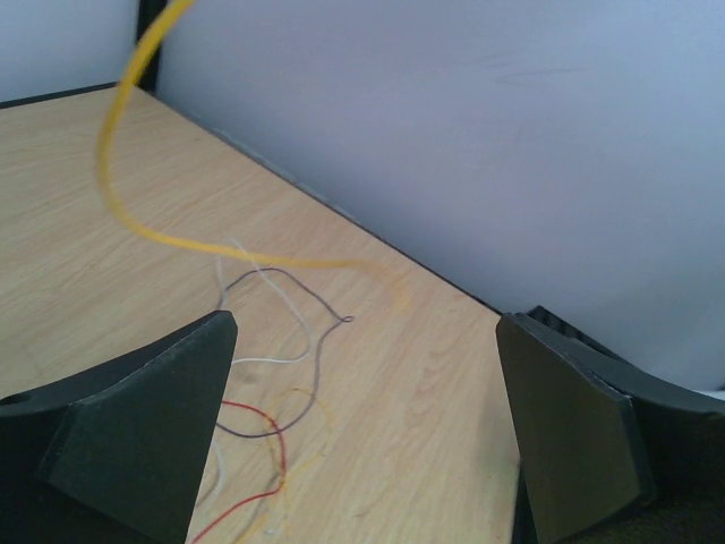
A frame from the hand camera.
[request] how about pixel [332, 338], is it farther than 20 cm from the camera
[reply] Yes.
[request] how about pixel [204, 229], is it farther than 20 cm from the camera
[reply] Yes.
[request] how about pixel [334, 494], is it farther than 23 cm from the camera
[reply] Yes.
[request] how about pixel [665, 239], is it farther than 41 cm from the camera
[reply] Yes.
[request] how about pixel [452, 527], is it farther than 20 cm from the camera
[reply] Yes.
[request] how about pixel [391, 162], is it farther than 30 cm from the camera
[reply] Yes.
